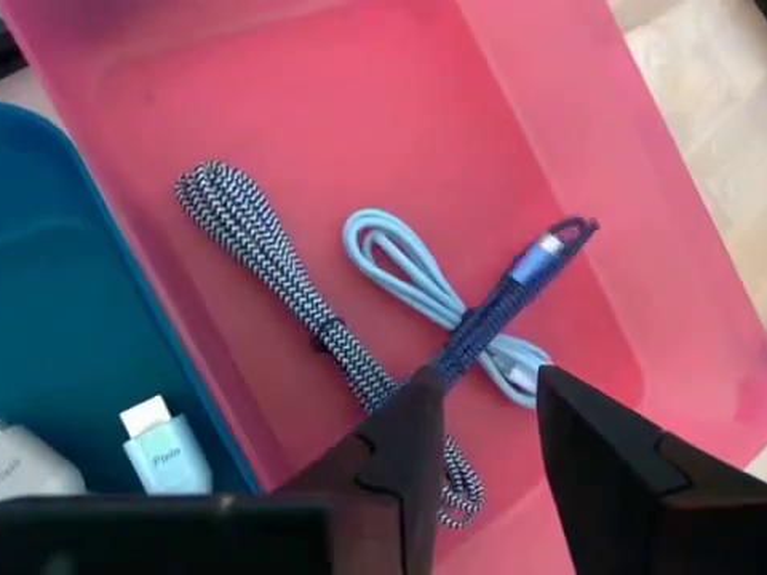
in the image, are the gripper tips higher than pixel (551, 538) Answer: Yep
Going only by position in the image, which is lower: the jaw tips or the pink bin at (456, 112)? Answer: The jaw tips
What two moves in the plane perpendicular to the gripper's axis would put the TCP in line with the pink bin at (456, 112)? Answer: 0.3 cm to the left, 5.2 cm up
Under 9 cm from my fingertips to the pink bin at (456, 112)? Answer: Nope
